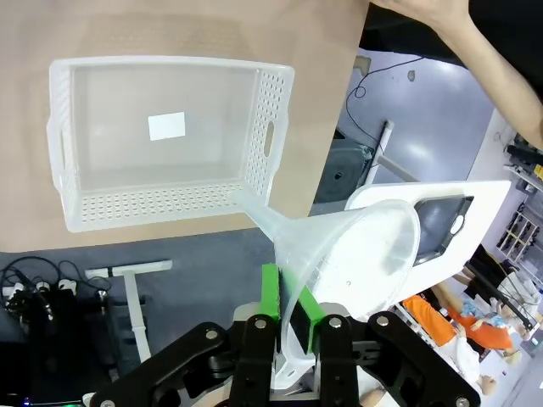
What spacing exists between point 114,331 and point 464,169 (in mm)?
3383

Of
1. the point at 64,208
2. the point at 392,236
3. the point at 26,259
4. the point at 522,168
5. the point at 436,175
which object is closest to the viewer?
the point at 392,236

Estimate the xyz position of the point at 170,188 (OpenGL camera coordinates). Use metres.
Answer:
(-0.158, 0.027, -0.454)

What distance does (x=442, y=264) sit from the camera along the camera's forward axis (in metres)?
1.256

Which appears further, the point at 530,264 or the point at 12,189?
the point at 530,264

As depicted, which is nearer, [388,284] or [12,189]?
[388,284]

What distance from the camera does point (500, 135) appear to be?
287.1 centimetres

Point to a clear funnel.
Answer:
(361, 249)

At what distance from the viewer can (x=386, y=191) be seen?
728 millimetres

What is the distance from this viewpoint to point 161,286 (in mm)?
1703

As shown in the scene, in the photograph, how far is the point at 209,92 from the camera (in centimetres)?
40.1

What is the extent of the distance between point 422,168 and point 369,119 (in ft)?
2.916

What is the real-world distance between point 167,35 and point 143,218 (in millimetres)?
241

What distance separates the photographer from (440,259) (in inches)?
47.26

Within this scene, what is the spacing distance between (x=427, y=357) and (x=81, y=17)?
1.419 ft

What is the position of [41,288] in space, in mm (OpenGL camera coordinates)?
(-1202, -427, -1230)

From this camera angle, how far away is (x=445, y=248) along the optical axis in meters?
1.148

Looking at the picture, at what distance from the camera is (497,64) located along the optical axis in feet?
0.995
